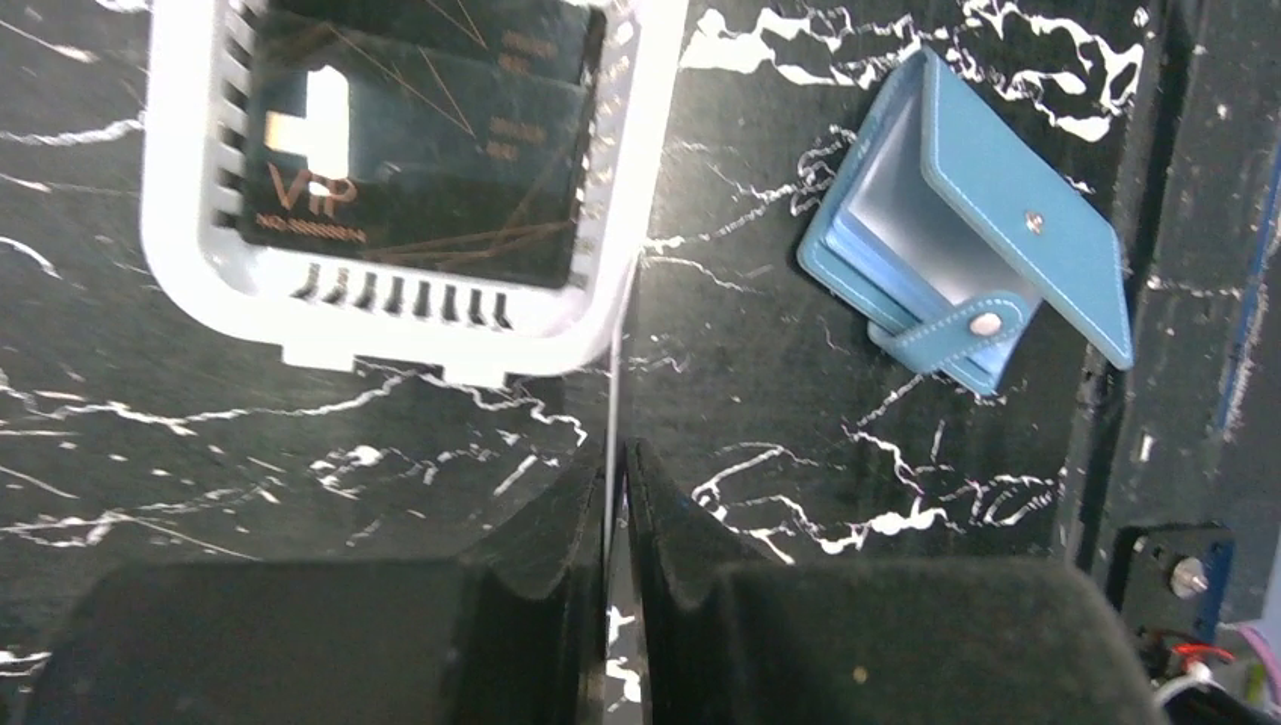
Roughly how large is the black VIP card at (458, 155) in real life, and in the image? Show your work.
True span ≈ 8.4 cm
Edges: (249, 125), (582, 174)
Span in the image = √((582 − 249)² + (174 − 125)²) = 337 px
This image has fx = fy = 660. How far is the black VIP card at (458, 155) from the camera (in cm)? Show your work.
Distance from the camera = focal length × true span ÷ span in the image = 660 × 8.4 ÷ 337 = 16.5 cm
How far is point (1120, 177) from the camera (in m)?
0.271
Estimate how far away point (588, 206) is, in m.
0.180
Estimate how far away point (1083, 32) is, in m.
0.247
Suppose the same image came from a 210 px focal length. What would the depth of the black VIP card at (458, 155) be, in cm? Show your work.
Distance from the camera = focal length × true span ÷ span in the image = 210 × 8.4 ÷ 337 = 5.2 cm
